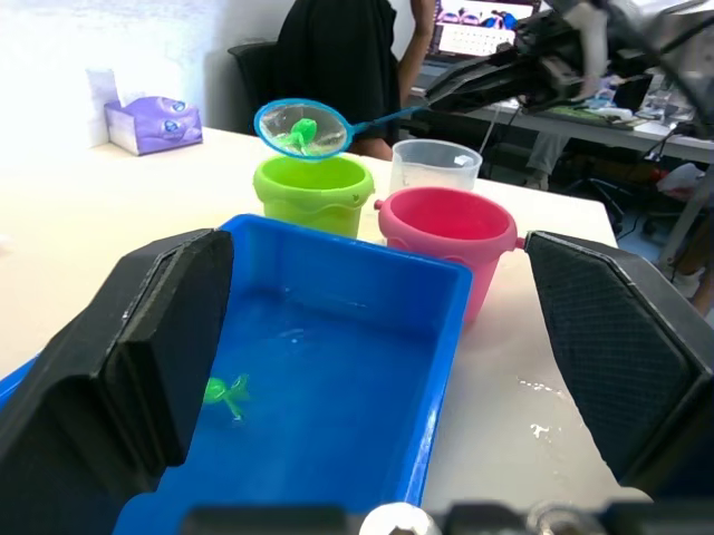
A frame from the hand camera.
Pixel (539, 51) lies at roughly 33.1cm from the camera.
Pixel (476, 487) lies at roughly 24.4cm from the camera.
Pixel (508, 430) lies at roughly 28.0cm from the camera.
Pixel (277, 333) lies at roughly 32.4cm from the camera.
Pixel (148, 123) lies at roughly 66.2cm from the camera.
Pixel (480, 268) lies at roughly 32.8cm from the camera.
